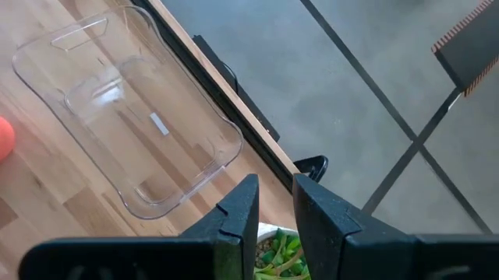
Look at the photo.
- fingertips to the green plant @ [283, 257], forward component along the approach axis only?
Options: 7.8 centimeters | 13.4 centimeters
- 13.4 centimeters
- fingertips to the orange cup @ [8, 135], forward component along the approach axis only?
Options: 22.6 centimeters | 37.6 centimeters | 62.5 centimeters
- 22.6 centimeters
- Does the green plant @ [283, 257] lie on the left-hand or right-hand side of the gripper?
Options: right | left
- right
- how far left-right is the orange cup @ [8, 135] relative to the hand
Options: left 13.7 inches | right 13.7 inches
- left 13.7 inches
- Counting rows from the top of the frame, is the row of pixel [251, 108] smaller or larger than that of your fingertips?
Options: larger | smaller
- smaller
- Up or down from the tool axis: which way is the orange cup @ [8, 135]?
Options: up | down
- down
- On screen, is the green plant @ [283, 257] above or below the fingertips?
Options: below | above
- below
